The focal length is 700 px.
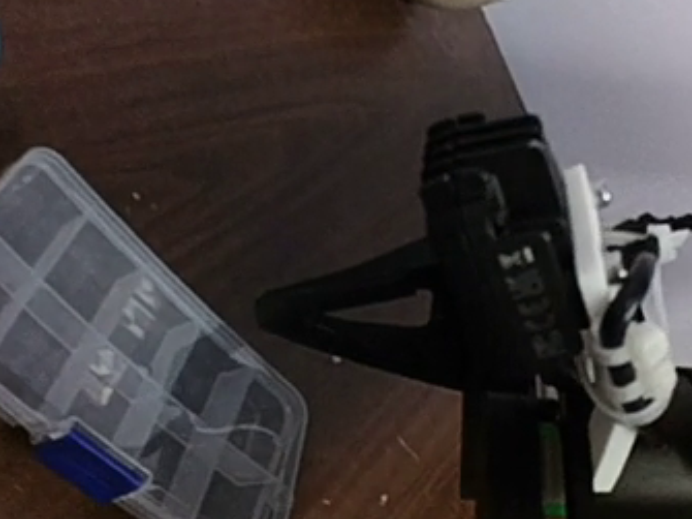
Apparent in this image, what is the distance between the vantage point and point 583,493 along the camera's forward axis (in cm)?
15.8

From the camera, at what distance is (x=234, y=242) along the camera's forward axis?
27.0 centimetres

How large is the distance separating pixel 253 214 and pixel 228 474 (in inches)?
4.14

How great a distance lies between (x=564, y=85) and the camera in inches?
24.37

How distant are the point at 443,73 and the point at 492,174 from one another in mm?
365

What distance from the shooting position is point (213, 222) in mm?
264

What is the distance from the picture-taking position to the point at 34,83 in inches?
8.44

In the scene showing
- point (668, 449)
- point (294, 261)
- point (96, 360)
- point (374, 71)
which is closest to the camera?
point (668, 449)

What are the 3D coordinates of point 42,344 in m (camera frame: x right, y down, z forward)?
(-0.090, 0.025, 0.192)

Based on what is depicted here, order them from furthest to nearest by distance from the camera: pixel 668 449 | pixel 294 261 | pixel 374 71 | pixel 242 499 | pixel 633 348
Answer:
1. pixel 374 71
2. pixel 294 261
3. pixel 242 499
4. pixel 668 449
5. pixel 633 348

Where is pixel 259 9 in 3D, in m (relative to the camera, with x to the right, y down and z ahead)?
(-0.045, -0.119, 0.322)

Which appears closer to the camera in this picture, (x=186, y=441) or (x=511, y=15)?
(x=186, y=441)

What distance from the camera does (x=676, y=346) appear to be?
0.647 metres

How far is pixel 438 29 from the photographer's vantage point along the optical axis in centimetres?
48.7

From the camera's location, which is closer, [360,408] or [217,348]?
[217,348]

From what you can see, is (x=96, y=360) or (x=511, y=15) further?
(x=511, y=15)

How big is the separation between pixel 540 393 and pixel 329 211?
0.169m

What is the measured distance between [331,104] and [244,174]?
0.084 meters

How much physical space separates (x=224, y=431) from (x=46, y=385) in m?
0.067

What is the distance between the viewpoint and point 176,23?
27.5 cm

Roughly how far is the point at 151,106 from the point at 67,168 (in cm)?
5.0

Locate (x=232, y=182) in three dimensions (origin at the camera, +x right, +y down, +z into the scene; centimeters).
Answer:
(-4.6, -3.0, 27.8)

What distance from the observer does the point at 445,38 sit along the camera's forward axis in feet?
1.611
